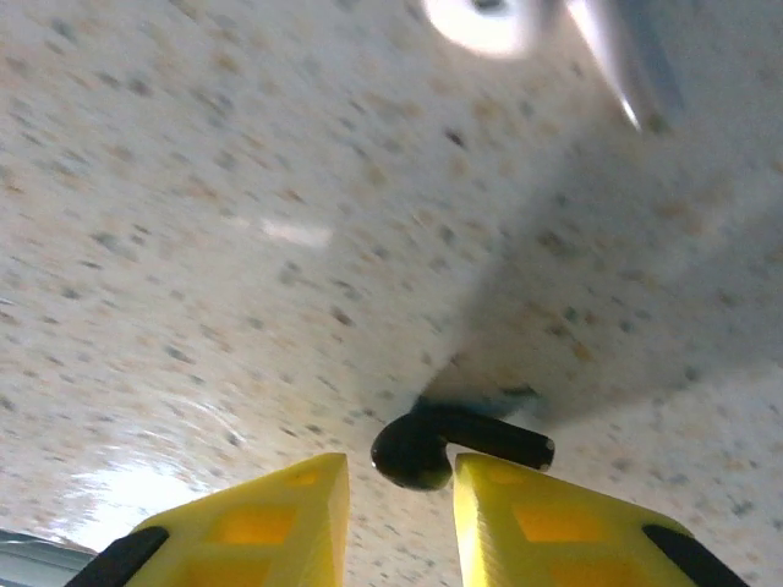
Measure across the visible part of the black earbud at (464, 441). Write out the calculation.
Actual size ≈ 2.9 cm
Edges: (371, 458), (526, 430)
Apparent size = √((526 - 371)² + (458 - 430)²) = 158 px
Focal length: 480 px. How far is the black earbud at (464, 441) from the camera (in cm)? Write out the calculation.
Distance = focal length · actual size / apparent size = 480 · 2.9 / 158 = 8.8 cm
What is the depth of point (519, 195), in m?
0.067
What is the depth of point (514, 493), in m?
0.072
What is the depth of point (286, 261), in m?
0.080
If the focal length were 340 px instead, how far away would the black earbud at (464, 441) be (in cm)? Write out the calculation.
Distance = focal length · actual size / apparent size = 340 · 2.9 / 158 = 6.2 cm
